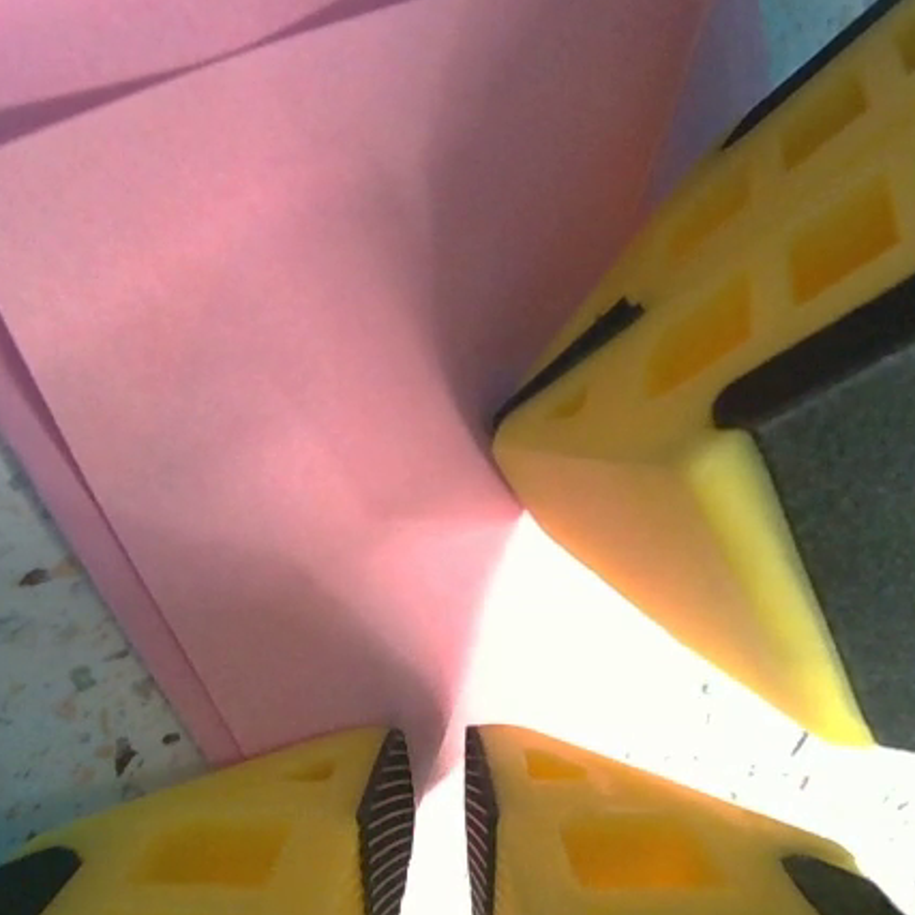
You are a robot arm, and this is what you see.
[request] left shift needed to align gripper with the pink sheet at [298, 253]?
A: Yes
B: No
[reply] A
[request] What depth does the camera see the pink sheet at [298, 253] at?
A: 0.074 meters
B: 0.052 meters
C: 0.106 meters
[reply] A
